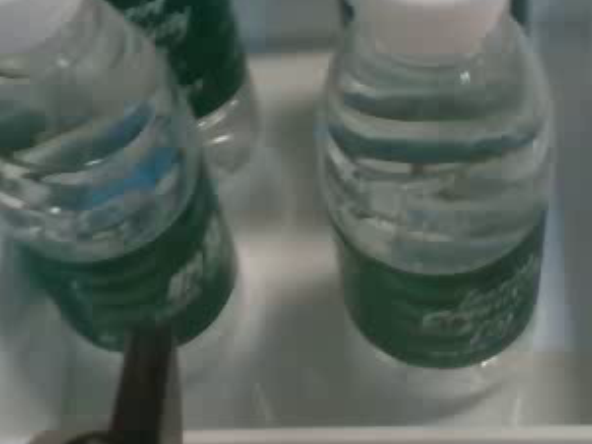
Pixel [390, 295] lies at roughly 13in from the camera.
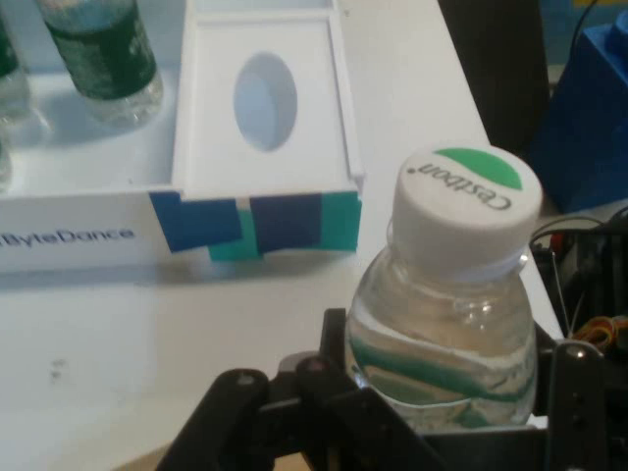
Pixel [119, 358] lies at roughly 14in from the camera.
